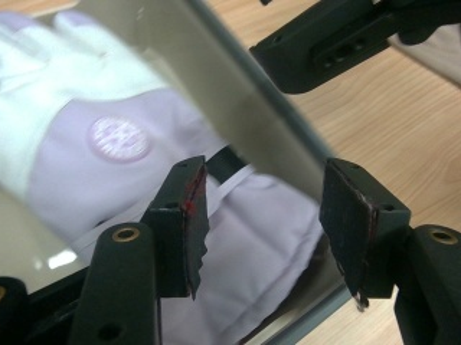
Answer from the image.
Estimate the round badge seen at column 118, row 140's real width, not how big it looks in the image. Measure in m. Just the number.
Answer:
0.029
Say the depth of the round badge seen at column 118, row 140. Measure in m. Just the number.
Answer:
0.155
